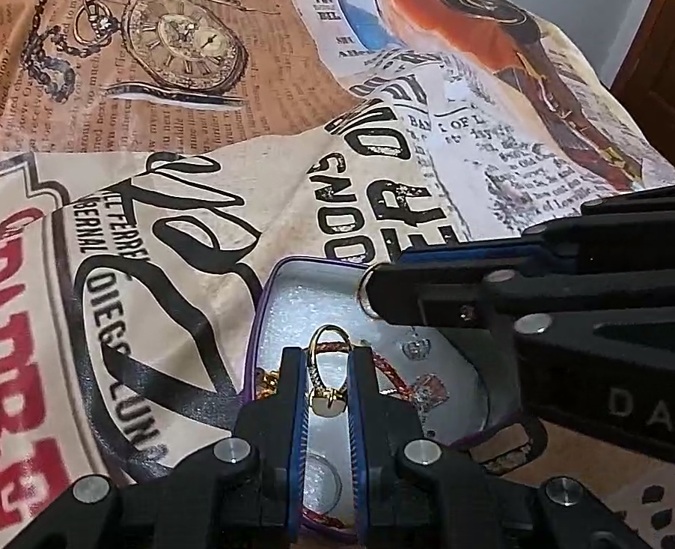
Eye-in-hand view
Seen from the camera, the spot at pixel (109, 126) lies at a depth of 310 mm.
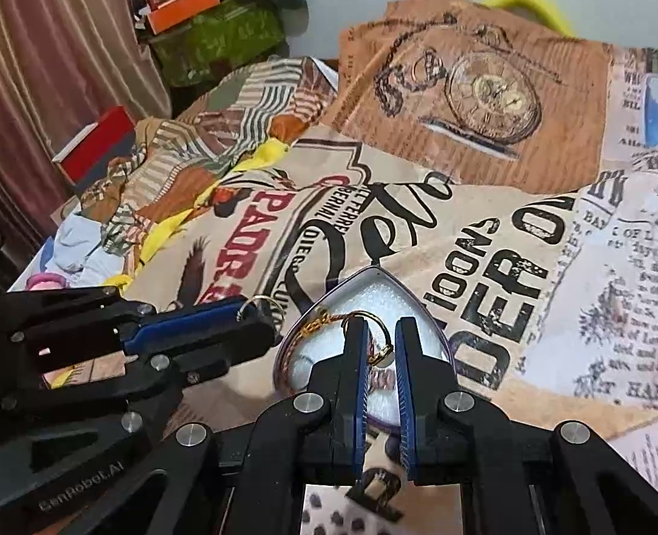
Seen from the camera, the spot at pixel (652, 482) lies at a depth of 105 mm.
